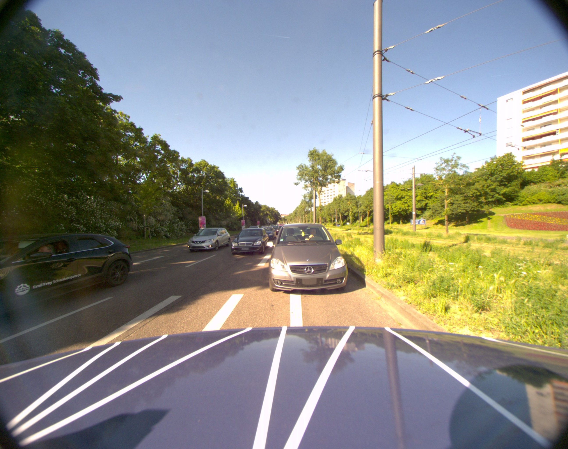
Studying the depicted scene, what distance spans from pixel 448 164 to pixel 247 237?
67.5 feet

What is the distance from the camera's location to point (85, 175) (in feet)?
34.8

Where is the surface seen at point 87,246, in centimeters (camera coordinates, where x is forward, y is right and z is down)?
(607, -600, 60)

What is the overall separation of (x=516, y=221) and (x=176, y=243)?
46733 mm

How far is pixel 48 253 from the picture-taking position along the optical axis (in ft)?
14.5

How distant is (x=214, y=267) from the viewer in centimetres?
826

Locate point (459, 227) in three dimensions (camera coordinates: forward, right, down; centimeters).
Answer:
(3435, 3003, 18)

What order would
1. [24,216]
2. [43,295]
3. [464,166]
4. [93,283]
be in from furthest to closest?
[464,166] → [24,216] → [93,283] → [43,295]

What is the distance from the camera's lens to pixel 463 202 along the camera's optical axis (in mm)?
32167

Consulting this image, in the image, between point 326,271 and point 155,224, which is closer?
point 326,271

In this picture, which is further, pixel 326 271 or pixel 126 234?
pixel 126 234

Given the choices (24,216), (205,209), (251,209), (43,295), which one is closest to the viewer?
(43,295)

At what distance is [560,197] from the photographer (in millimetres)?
30926

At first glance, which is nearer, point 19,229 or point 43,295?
point 43,295

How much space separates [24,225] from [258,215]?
5261cm

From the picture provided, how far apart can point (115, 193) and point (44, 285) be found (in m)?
18.6

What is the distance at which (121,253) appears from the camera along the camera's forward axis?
5688 millimetres

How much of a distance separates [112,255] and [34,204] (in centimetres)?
1273

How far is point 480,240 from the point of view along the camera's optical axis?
13738 millimetres

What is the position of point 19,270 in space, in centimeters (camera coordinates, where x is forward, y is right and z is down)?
(361, -481, 78)

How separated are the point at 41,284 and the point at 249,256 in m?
7.49

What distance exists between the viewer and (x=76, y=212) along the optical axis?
14178mm

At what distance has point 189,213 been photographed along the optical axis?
32504 mm
